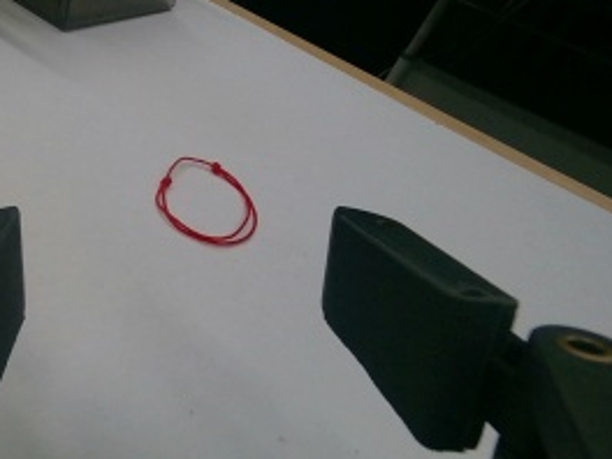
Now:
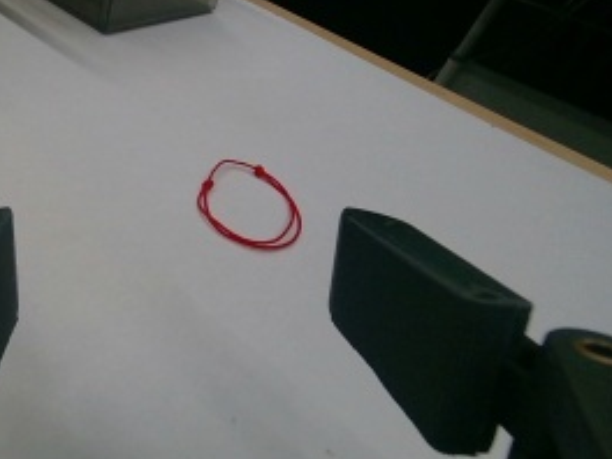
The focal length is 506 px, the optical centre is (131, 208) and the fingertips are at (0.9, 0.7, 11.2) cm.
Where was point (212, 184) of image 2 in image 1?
[170, 181]
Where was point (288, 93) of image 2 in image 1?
[245, 92]
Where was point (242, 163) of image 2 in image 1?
[200, 161]
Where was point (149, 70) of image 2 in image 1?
[108, 68]
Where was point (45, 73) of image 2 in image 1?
[3, 70]
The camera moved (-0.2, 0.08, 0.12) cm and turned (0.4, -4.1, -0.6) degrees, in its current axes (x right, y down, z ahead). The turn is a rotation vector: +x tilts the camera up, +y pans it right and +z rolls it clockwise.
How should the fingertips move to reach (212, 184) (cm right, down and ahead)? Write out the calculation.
Match in image 1: (170, 181)
Lens distortion: small
Without the rotation = (170, 181) rotated by (-0.4, 4.1, 0.6) degrees = (207, 185)
Parallax in x = 207 − 212 = -5 px, too small to triangulate
Depth by eye ≈ 24.3 cm
Right of the camera = (x − centre x) × depth ÷ focal length = (212 − 131) × 24.3 ÷ 506 = 3.9 cm
Down from the camera = (y − centre y) × depth ÷ focal length = (184 − 208) × 24.3 ÷ 506 = -1.2 cm
Offset = (right, down, depth) − fingertips = (3.9, -1.2, 24.3) − (0.9, 0.7, 11.2) = (3.0, -1.9, 13.1) cm
Between the fingers? no
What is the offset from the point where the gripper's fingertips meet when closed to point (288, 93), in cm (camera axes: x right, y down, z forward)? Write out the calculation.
Match in image 1: (245, 92)
Lens distortion: small
Without the rotation = (245, 92) rotated by (-0.4, 4.1, 0.6) degrees = (285, 95)
Parallax in x = 285 − 288 = -3 px, too small to triangulate
Depth by eye ≈ 34.1 cm
Right of the camera = (x − centre x) × depth ÷ focal length = (288 − 131) × 34.1 ÷ 506 = 10.6 cm
Down from the camera = (y − centre y) × depth ÷ focal length = (93 − 208) × 34.1 ÷ 506 = -7.8 cm
Offset = (right, down, depth) − fingertips = (10.6, -7.8, 34.1) − (0.9, 0.7, 11.2) = (9.7, -8.5, 22.9) cm
Between the fingers? no
